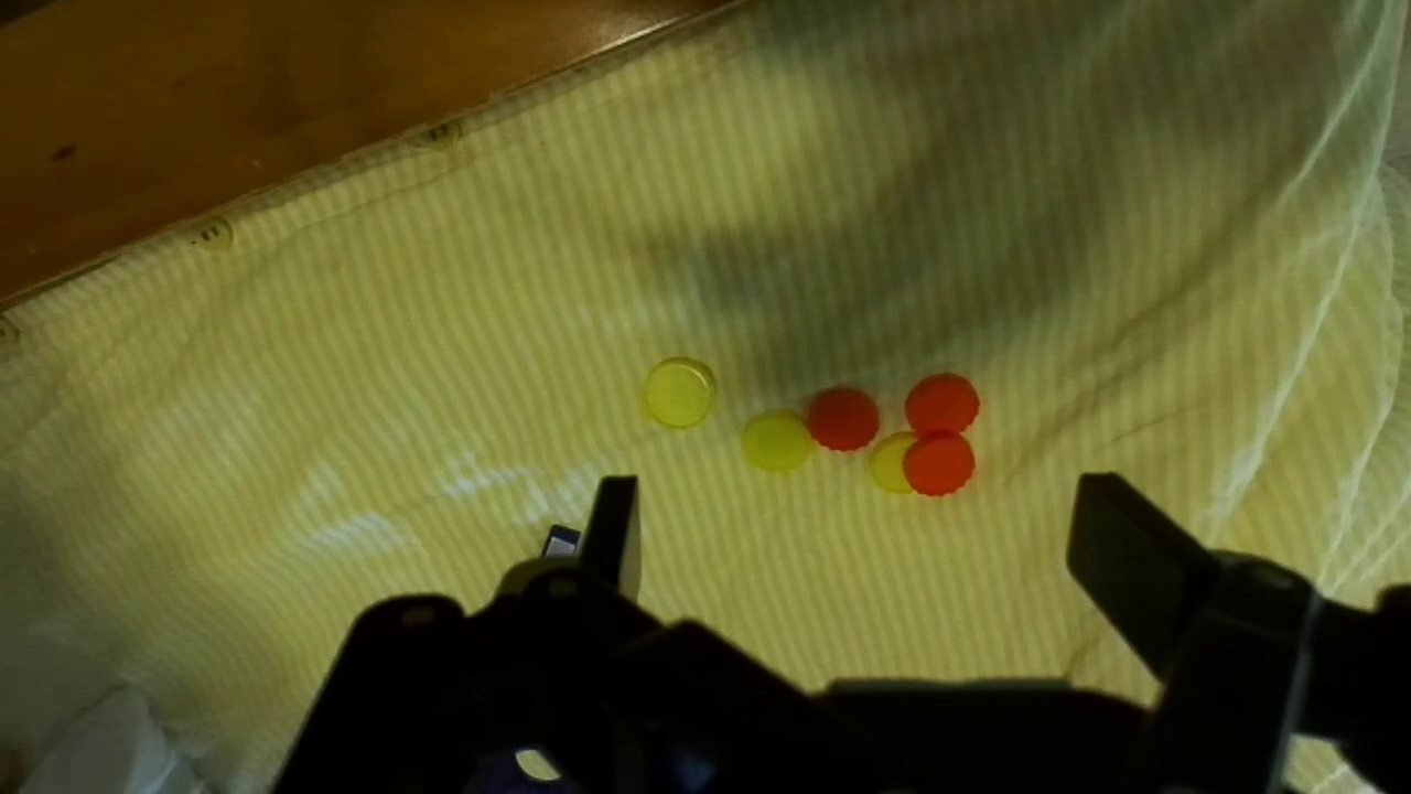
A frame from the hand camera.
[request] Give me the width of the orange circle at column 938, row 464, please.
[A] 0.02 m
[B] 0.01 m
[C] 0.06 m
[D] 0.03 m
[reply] [D]
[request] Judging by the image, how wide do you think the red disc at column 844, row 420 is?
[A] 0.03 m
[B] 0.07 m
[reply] [A]
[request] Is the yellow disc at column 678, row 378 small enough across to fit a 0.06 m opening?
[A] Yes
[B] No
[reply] [A]
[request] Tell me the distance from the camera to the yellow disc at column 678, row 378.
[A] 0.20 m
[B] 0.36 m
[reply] [B]
